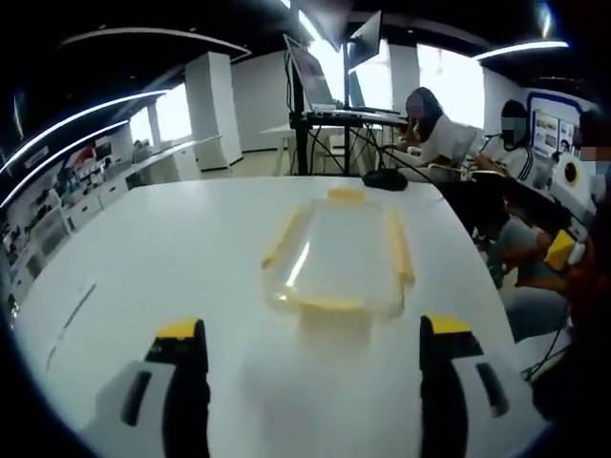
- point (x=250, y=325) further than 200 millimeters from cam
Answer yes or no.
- no
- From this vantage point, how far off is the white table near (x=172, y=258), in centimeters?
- 24.1 centimeters
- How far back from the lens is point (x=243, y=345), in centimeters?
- 14.0 centimeters
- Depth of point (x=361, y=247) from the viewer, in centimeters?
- 22.8 centimeters
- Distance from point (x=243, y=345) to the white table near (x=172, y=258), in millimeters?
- 184 millimeters
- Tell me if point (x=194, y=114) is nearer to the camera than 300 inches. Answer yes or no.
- yes
